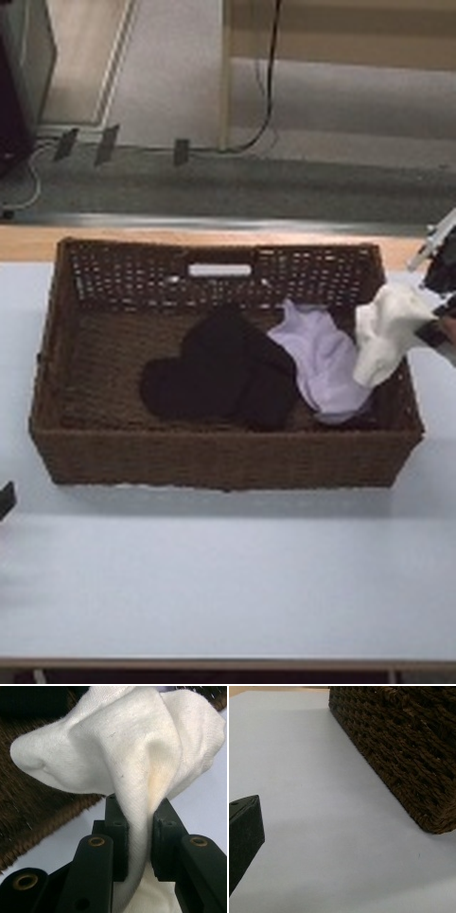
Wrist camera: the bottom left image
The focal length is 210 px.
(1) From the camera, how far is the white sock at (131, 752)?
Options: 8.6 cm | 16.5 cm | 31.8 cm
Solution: 8.6 cm
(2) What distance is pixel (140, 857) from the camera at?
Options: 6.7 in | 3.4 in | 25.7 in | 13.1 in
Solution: 3.4 in
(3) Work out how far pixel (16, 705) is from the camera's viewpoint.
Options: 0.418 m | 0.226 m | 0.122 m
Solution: 0.226 m
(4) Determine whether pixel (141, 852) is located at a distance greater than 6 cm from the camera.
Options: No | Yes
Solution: Yes
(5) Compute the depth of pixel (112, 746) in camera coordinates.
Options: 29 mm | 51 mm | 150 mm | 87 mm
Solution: 87 mm
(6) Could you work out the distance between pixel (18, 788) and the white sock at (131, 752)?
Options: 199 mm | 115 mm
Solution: 199 mm
